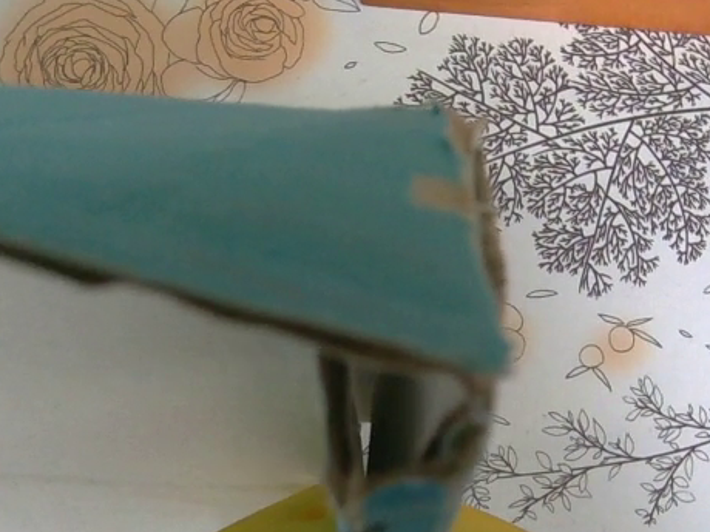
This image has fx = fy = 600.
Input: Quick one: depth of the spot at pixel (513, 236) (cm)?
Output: 15.0
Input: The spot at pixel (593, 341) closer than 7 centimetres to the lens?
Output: no
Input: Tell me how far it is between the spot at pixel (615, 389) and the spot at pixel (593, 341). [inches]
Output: 0.5
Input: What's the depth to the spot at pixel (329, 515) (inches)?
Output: 3.1
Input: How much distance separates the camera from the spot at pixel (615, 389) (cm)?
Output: 14.7
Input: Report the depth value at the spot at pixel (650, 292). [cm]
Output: 15.1
